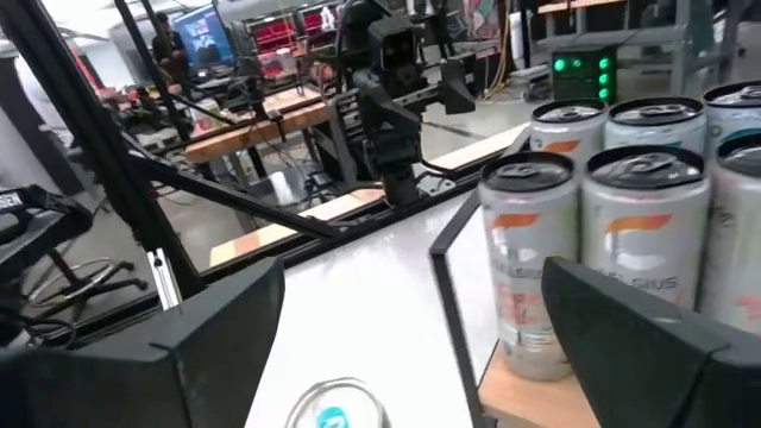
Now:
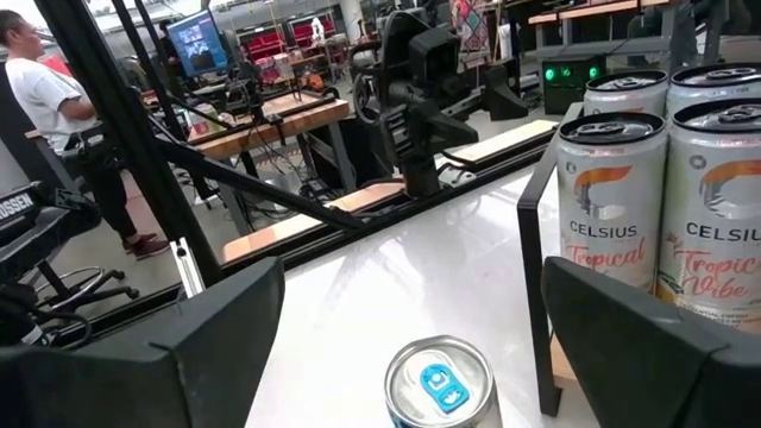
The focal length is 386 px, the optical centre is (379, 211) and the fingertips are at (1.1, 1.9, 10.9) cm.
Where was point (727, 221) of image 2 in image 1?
[628, 271]
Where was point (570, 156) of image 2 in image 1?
[487, 199]
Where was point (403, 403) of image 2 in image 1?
out of view
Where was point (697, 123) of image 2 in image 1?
[607, 170]
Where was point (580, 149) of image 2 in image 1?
[494, 194]
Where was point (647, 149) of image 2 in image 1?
[554, 197]
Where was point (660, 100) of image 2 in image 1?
[597, 133]
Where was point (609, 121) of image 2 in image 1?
[530, 162]
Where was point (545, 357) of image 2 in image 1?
[473, 388]
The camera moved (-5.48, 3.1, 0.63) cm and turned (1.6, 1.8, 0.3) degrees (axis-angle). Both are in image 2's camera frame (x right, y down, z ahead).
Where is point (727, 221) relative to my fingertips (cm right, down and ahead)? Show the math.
Match in image 1: (628, 271)
Lens distortion: small
Without the rotation = (628, 271) rotated by (-1.6, -1.8, -0.3) degrees = (613, 280)
Shift in x = 613 - 727 = -114 px
Pixels from centre = 613 - 379 = 234 px
Depth = (focal length * move right - pixels from centre * move ahead) / shift = (386 * (-5.48) - 234 * 0.63) / (-114) = (-2115.28 - 147.42) / (-114) = -2262.7 / (-114) = 19.8 cm
Right of the camera ≈ 18.1 cm
Down from the camera ≈ 0.5 cm
Offset = (right, down, depth) - fingertips = (18.1, 0.5, 19.8) - (1.1, 1.9, 10.9) = (17.0, -1.4, 8.9) cm
Would the fingertips close on that exact spot? no
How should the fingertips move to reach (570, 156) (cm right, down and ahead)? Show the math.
Match in image 1: (487, 199)
Lens distortion: small
Without the rotation = (487, 199) rotated by (-1.6, -1.8, -0.3) degrees = (474, 209)
Shift in x = 474 - 570 = -96 px
Pixels from centre = 474 - 379 = 95 px
Depth = (focal length * move right - pixels from centre * move ahead) / shift = (386 * (-5.48) - 95 * 0.63) / (-96) = (-2115.28 - 59.85) / (-96) = -2175.13 / (-96) = 22.7 cm
Right of the camera = (x - centre x) * depth / focal length = (570 - 379) * 22.7 / 386 = 11.2 cm
Down from the camera = (y - centre y) * depth / focal length = (156 - 211) * 22.7 / 386 = -3.2 cm
Offset = (right, down, depth) - fingertips = (11.2, -3.2, 22.7) - (1.1, 1.9, 10.9) = (10.1, -5.1, 11.8) cm
Would the fingertips close on that exact spot? no
